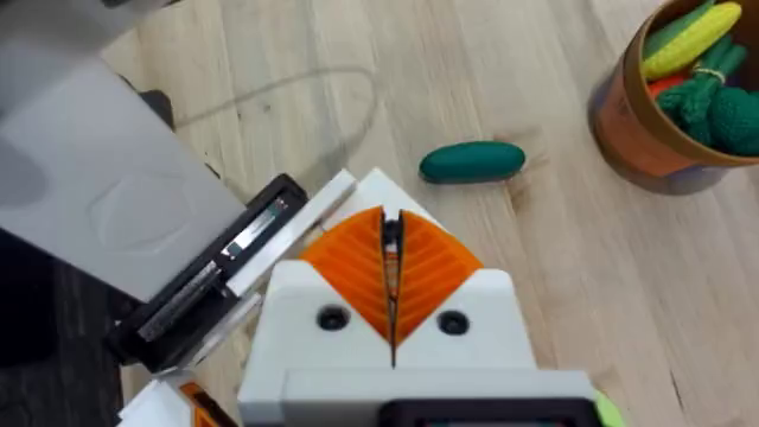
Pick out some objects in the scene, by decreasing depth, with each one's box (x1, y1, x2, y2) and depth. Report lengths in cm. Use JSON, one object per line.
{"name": "green toy vegetable", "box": [420, 141, 525, 184], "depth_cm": 37.4}
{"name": "red toy vegetable", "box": [649, 75, 688, 100], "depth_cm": 36.5}
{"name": "green toy vegetable", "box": [643, 0, 715, 59], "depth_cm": 36.2}
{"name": "yellow toy corn", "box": [642, 1, 741, 79], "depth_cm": 35.4}
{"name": "brown bucket", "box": [591, 0, 759, 193], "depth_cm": 34.6}
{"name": "green toy vegetable", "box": [656, 34, 747, 147], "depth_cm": 33.1}
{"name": "green toy vegetable", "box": [709, 88, 759, 157], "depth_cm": 32.6}

